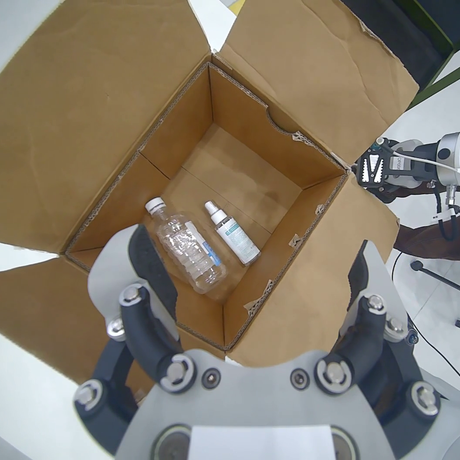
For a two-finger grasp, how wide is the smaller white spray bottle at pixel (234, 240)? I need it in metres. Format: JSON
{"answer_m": 0.040}

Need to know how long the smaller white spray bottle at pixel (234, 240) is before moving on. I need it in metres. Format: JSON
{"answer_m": 0.139}

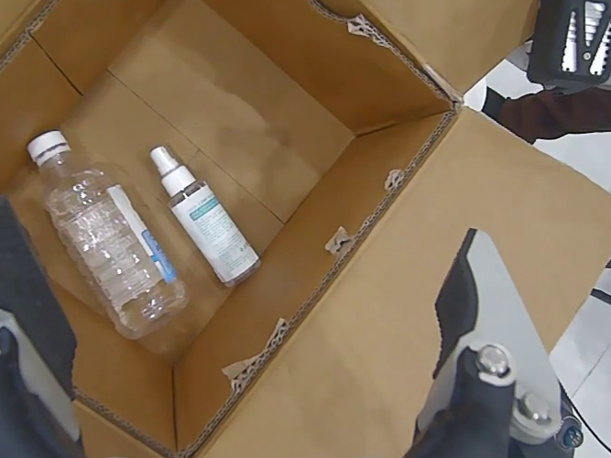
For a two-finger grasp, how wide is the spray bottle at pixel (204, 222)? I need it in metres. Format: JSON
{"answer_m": 0.040}

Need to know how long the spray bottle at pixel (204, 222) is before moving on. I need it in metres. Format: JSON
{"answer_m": 0.140}

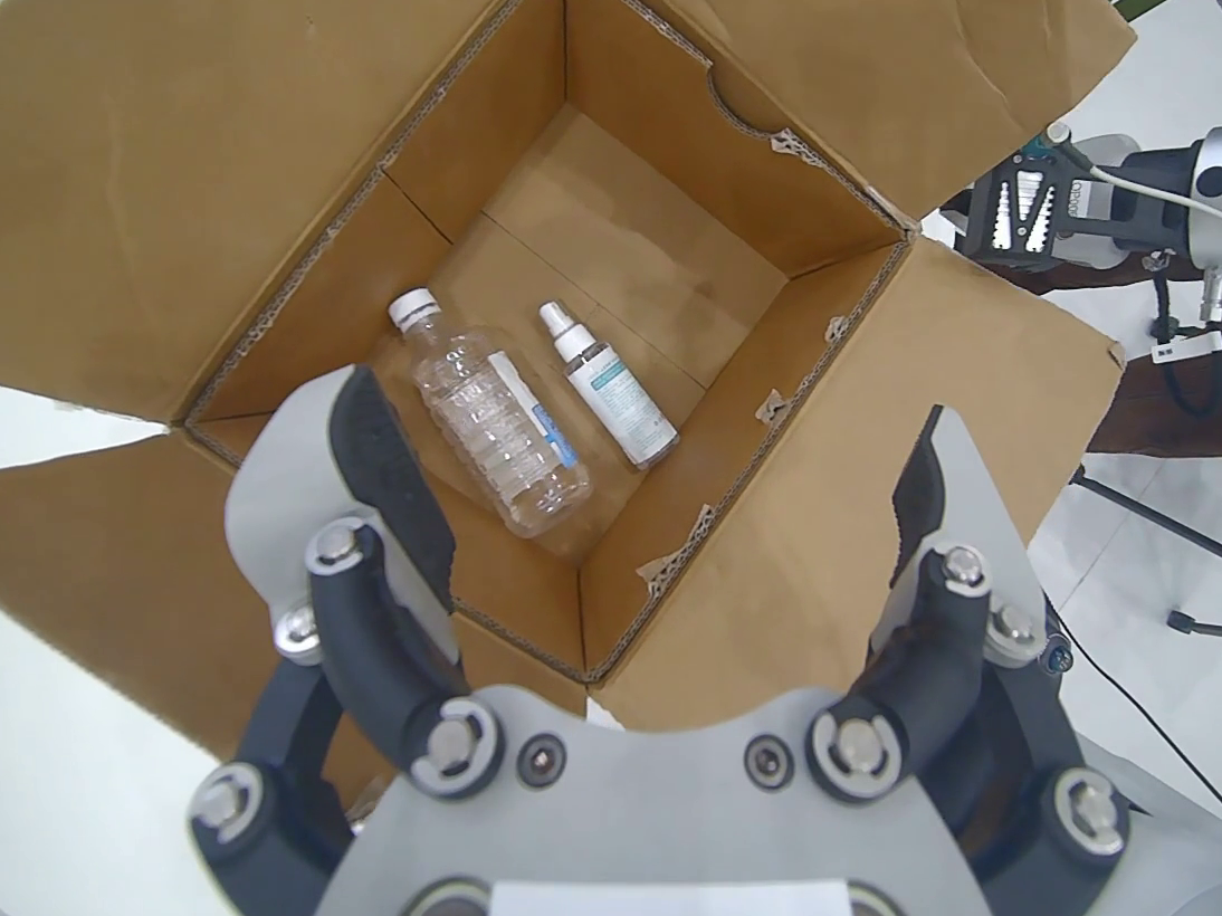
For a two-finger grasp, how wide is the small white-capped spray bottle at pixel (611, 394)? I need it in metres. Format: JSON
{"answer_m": 0.040}

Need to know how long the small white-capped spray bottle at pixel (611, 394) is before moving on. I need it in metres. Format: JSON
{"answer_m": 0.141}

